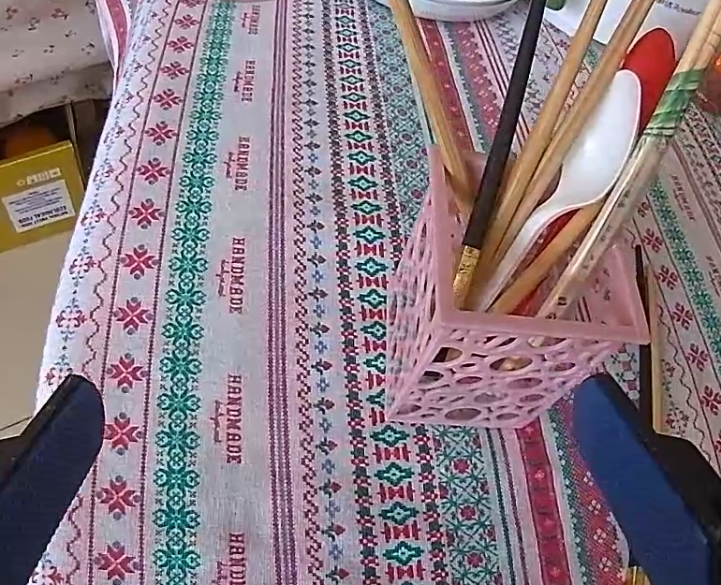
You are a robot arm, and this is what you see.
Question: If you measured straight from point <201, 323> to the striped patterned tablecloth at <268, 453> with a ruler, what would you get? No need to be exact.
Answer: 7cm

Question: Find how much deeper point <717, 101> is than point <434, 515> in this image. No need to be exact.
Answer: 20cm

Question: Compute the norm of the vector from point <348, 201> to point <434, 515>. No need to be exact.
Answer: 17cm

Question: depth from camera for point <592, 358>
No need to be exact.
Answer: 20cm

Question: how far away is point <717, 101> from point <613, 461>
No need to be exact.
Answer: 48cm

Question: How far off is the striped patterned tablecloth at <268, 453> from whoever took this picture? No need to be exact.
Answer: 24cm

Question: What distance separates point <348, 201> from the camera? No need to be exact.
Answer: 31cm

